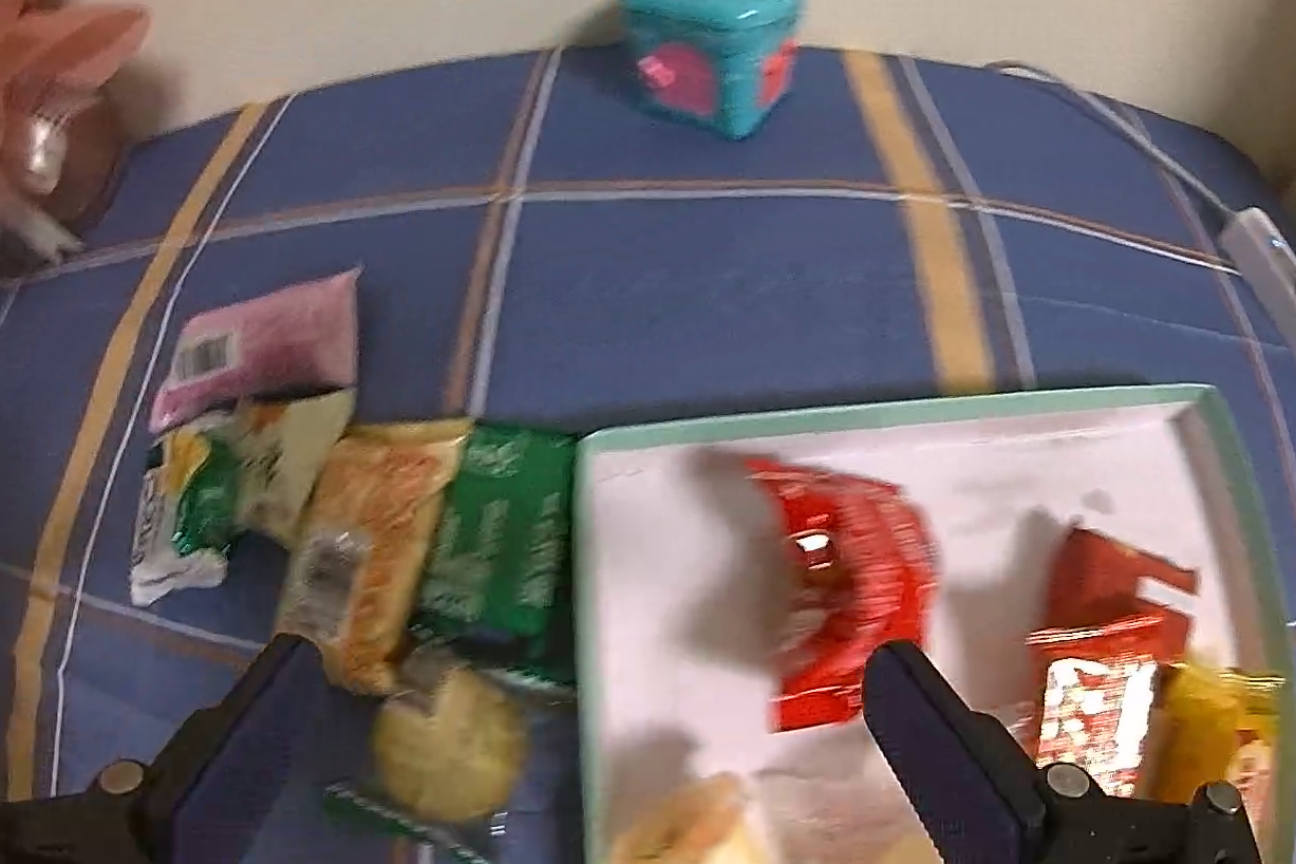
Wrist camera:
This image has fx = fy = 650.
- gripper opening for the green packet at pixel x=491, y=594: 5 centimetres
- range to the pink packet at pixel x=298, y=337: 25 centimetres
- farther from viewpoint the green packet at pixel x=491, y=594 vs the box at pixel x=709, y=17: The box
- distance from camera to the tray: 22 centimetres
